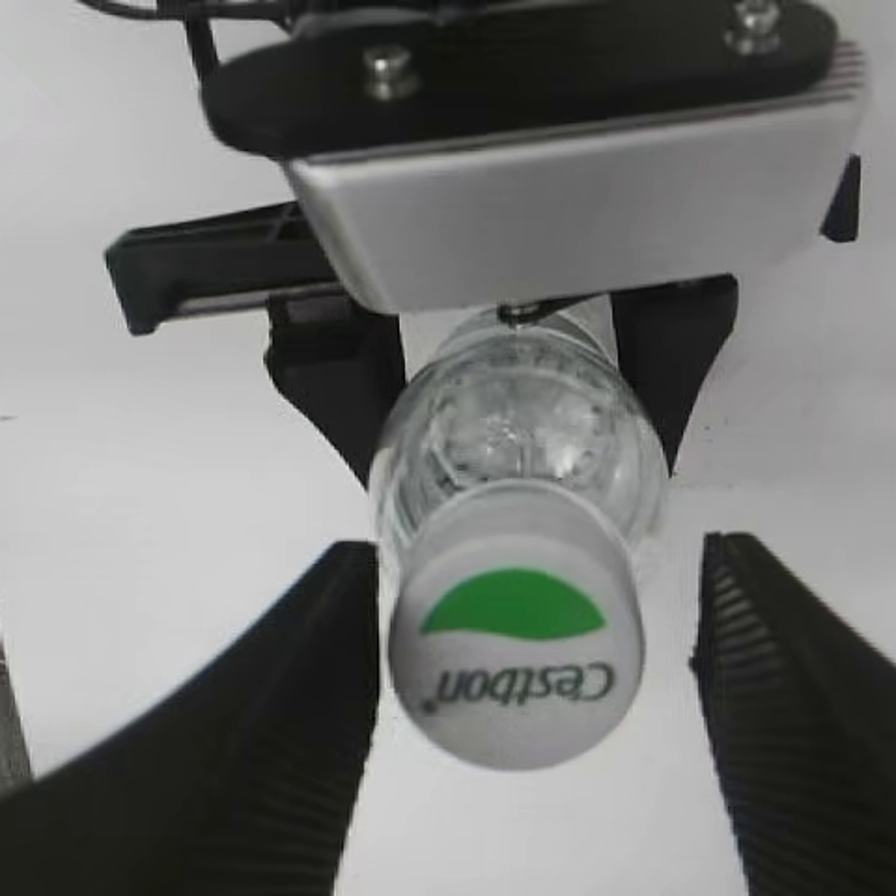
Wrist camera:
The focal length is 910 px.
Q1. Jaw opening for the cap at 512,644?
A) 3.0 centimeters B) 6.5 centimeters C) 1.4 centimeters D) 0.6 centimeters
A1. A

